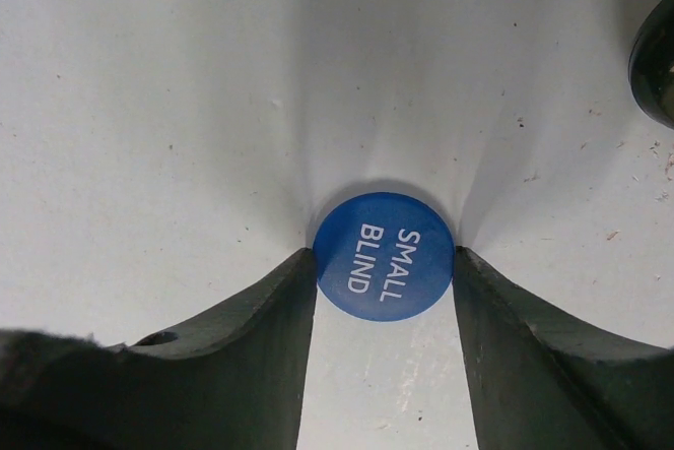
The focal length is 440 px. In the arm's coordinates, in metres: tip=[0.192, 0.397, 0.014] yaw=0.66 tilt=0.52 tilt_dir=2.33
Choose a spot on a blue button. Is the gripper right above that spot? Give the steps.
Blue button: pixel (384, 242)
Spot straight below the gripper: (384, 258)
Offset right in the image ≈ 0.000 m
Offset up in the image ≈ 0.008 m
Image right, in the arm's axes = (cos(yaw), sin(yaw)) = (cos(0.66), sin(0.66)) = (0.790, 0.613)
Image up, in the arm's axes = (-sin(yaw), cos(yaw)) = (-0.613, 0.790)
Move = offset right · image right + offset up · image up = 0.000 · (0.790, 0.613) + 0.008 · (-0.613, 0.790) = (-0.005, 0.006) m
New position = tip + move = (0.192, 0.397) + (-0.005, 0.006) = (0.187, 0.403) m
Distance to move = √((-0.005)² + 0.006²) = 0.008 m
Lined up (within 0.02 m)? 0.008 < 0.02, so yes
